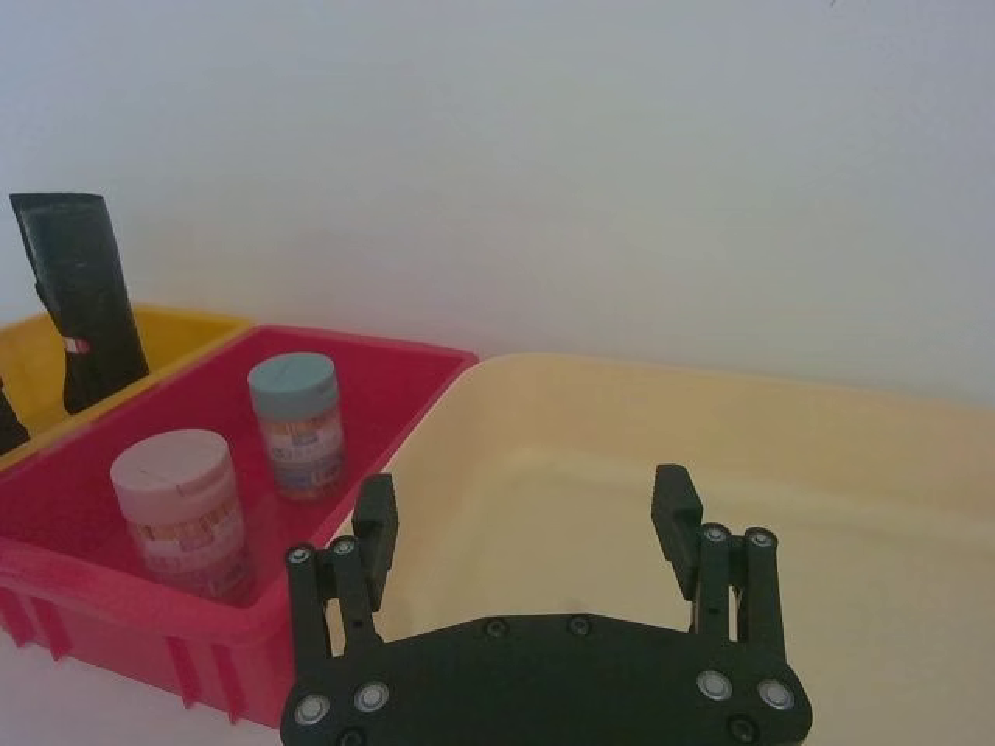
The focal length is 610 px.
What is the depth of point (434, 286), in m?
0.45
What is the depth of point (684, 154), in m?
0.35
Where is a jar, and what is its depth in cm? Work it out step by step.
Pixel: (296, 387)
Edges: (288, 355), (314, 499)
Size in pixels = sqrt((314 - 288)^2 + (499 - 355)^2) = 146 px
Real size ≈ 8.8 cm
Depth = focal length * real size / size in pixels = 610 * 8.8 / 146 = 36.8 cm
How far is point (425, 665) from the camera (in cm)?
10.9
